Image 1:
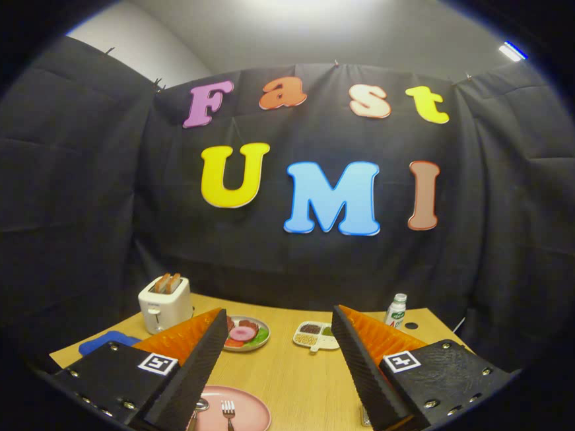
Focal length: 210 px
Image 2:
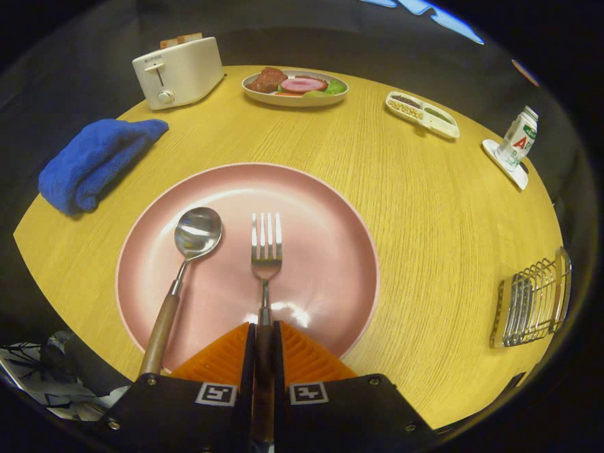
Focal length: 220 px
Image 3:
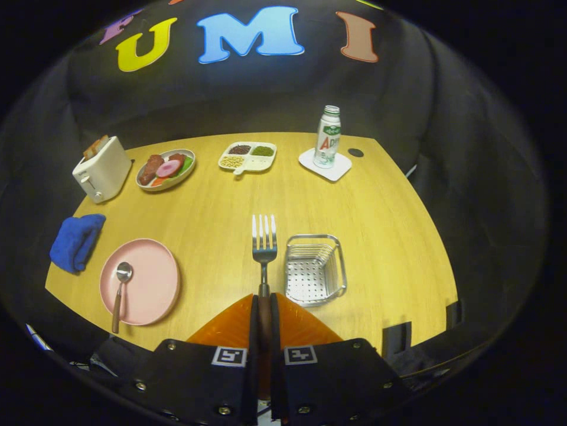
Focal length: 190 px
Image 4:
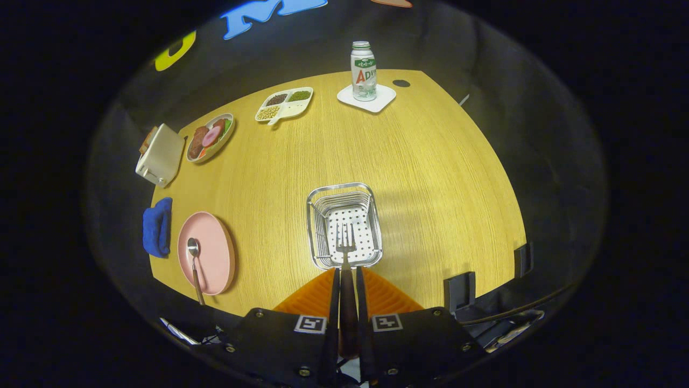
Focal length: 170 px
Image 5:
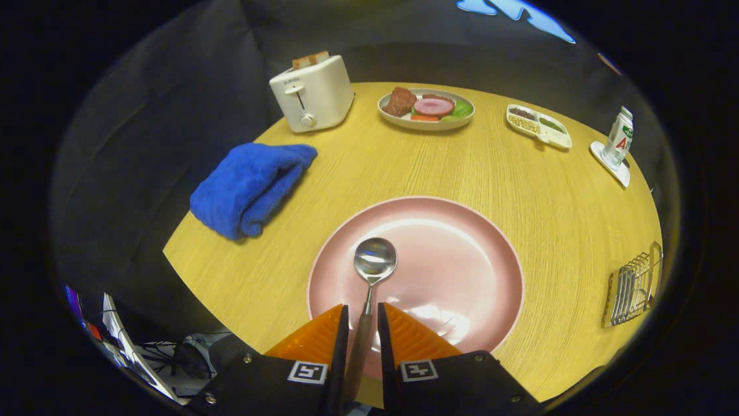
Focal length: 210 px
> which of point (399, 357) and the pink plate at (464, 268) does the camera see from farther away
pink plate at (464, 268)
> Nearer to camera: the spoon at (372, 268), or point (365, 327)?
point (365, 327)
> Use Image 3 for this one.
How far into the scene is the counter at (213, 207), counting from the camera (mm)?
419
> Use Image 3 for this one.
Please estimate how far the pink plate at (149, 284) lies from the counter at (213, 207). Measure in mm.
245
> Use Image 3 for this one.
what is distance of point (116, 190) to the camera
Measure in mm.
413
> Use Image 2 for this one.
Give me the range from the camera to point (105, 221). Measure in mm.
180
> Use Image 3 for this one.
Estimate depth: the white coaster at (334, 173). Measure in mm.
481
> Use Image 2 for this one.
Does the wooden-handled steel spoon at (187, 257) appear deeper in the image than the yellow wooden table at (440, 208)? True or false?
False.
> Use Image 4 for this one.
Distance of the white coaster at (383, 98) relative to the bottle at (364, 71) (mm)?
104
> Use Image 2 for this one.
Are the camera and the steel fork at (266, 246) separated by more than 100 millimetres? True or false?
True.
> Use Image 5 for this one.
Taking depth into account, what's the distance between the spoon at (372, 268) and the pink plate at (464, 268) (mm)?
92
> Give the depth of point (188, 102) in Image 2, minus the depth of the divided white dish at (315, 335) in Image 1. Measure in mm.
-245
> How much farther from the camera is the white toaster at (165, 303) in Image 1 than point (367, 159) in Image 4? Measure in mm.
106
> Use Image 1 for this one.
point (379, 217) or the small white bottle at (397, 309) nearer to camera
small white bottle at (397, 309)
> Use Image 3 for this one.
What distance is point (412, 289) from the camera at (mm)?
268
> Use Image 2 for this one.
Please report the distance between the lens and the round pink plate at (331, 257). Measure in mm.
178
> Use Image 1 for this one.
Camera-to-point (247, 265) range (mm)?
751
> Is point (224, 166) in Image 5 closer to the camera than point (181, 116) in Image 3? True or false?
True.
